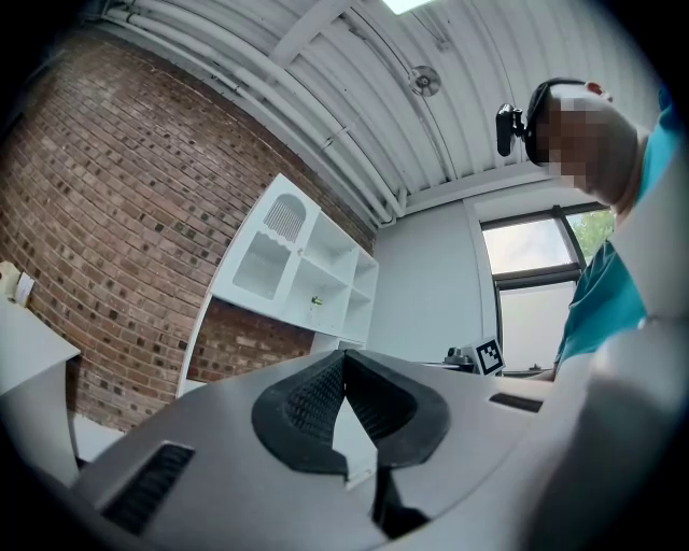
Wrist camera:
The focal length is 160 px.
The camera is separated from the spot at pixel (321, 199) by 1386 mm.
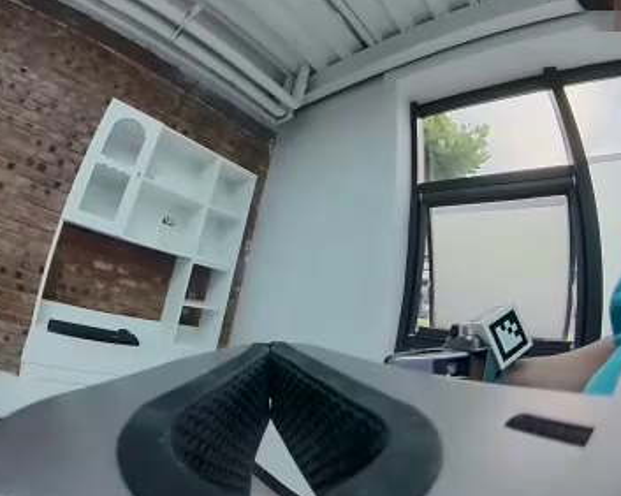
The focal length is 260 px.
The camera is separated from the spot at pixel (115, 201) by 1042 mm.
